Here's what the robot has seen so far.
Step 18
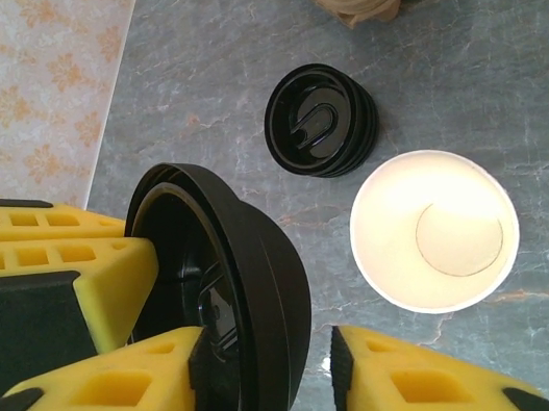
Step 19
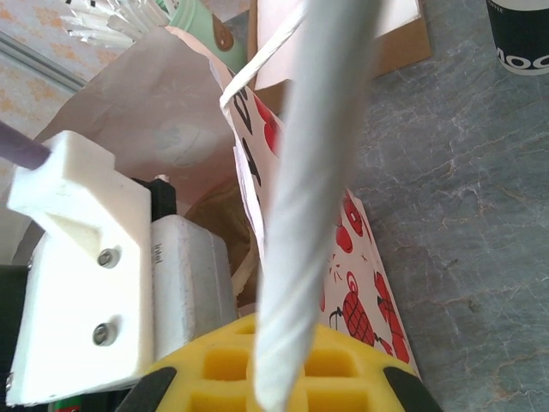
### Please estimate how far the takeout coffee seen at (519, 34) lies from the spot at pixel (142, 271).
317 mm

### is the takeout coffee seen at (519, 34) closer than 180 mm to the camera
no

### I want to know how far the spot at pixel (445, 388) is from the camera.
270 mm

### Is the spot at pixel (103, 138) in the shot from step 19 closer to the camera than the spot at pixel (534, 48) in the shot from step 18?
yes

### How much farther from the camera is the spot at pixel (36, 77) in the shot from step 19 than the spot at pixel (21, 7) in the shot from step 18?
241 mm

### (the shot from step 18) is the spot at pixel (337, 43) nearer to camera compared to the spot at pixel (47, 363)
no

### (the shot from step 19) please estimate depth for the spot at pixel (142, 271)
87 mm

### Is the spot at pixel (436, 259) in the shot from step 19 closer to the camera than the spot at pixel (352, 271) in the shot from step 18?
yes

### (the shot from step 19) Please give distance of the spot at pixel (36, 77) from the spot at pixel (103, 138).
806 mm

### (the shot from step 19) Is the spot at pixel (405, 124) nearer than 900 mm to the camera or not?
yes

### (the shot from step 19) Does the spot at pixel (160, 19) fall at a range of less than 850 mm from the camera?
yes

